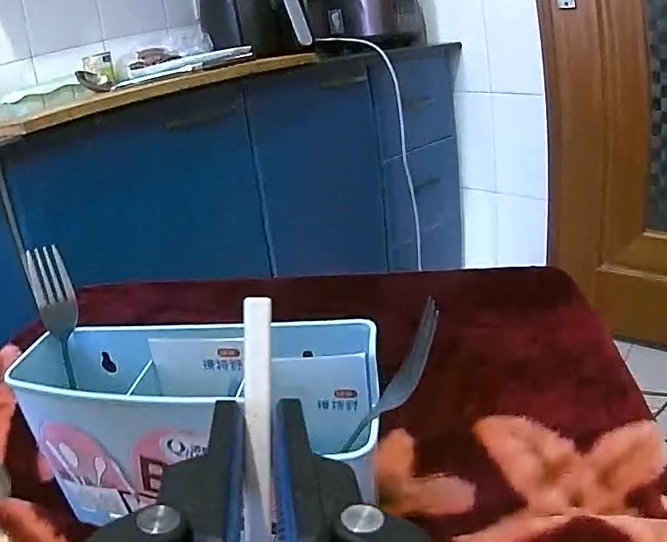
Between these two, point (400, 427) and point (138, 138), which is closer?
point (400, 427)

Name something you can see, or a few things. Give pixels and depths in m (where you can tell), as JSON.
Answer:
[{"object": "white chopstick", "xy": [258, 364]}, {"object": "light blue utensil box", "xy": [109, 443], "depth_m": 0.236}]

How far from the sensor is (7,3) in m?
0.973

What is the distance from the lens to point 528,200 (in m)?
1.486

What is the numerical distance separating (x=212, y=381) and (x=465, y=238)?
149.0 centimetres

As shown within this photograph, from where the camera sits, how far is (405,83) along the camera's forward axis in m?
1.303

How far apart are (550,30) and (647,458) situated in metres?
1.171

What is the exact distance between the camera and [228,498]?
0.256 ft

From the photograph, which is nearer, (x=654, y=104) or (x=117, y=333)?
(x=117, y=333)

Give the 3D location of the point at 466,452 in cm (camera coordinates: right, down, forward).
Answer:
(8.4, 11.0, 31.0)

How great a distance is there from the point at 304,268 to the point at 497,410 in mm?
847

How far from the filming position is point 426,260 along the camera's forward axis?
1.538 metres

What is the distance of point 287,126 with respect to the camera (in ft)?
3.428

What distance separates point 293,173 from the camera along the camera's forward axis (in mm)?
1081

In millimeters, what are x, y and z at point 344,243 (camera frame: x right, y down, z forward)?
(27, -64, 1249)

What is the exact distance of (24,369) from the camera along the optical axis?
26.0 cm

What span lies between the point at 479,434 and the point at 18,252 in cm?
68.3

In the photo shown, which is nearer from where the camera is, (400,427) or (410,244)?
(400,427)
